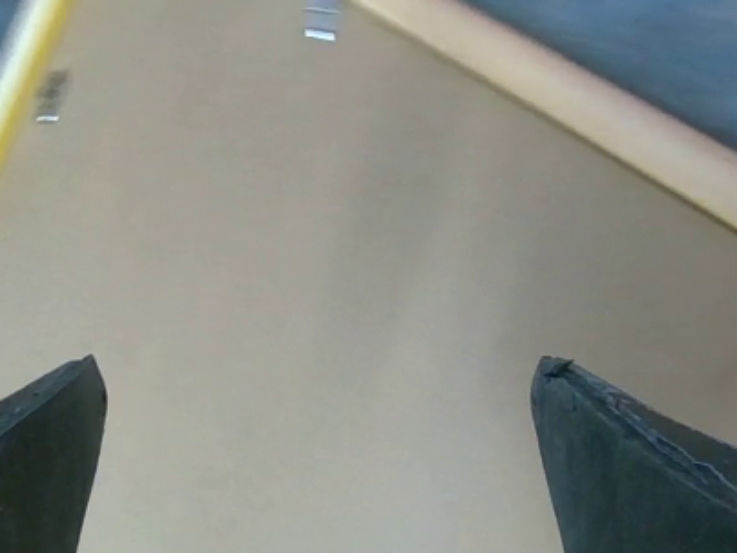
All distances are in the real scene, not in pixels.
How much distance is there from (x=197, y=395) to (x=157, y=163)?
0.298 ft

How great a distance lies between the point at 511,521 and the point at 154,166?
184 millimetres

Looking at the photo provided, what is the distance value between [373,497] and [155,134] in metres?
0.16

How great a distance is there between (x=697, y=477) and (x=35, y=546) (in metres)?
0.09

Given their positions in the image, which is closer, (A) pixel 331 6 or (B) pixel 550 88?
(B) pixel 550 88

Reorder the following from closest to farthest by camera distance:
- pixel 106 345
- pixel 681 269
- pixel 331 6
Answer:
pixel 681 269 < pixel 331 6 < pixel 106 345

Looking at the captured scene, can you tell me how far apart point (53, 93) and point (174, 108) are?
0.212ft

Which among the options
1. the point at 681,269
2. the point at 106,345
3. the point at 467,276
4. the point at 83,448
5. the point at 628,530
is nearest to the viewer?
the point at 628,530

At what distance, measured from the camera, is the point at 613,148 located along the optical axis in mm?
227

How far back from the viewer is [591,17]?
23.5 cm

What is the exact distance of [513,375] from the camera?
24.3cm

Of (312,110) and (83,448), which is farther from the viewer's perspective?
(312,110)

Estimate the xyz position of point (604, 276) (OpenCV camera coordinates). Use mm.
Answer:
(68, 0, 231)

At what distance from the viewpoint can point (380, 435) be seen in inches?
10.32

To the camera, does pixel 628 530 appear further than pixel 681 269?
No

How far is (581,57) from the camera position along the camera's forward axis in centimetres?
23.6

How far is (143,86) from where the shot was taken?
306 mm

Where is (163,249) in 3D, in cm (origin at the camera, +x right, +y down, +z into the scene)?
(-8.0, -1.1, 30.2)

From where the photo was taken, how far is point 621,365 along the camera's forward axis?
0.23 m

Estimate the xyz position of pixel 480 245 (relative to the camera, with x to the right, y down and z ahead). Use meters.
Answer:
(0.034, -0.010, 0.248)

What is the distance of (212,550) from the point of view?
0.29 m

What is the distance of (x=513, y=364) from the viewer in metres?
0.24

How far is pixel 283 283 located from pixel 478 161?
82 millimetres
